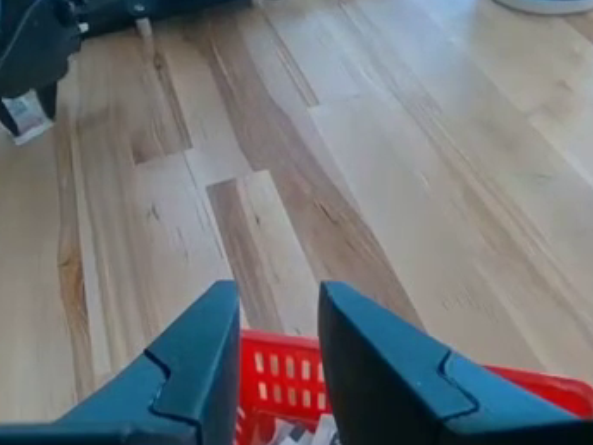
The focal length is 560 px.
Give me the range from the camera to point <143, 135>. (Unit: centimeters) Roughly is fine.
41 cm.
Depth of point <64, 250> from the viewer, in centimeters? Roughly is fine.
35 cm.
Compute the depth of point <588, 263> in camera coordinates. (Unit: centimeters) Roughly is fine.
33 cm.
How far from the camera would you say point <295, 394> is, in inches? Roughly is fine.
10 in.
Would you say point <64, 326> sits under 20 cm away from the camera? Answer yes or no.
No.
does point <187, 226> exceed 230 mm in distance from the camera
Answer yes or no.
Yes.
